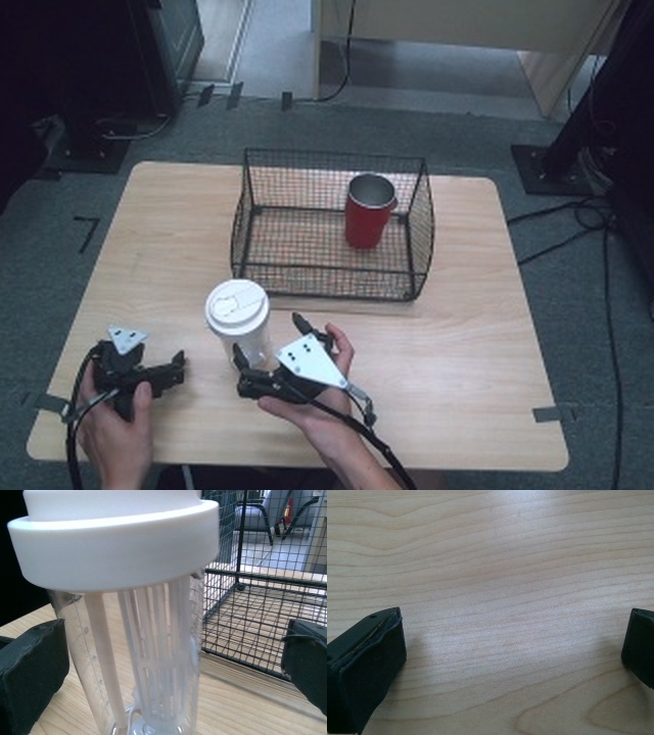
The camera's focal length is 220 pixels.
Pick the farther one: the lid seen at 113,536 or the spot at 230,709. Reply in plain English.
The spot at 230,709 is the farther one.

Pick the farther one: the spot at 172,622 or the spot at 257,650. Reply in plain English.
The spot at 257,650 is the farther one.

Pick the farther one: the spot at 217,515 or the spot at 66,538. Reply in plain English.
The spot at 217,515 is the farther one.

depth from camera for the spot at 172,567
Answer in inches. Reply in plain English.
The camera is 2.8 inches from the spot at 172,567.

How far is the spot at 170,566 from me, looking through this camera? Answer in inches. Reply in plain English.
Its depth is about 2.7 inches.

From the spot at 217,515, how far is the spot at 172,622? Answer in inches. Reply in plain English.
My estimate is 1.7 inches.

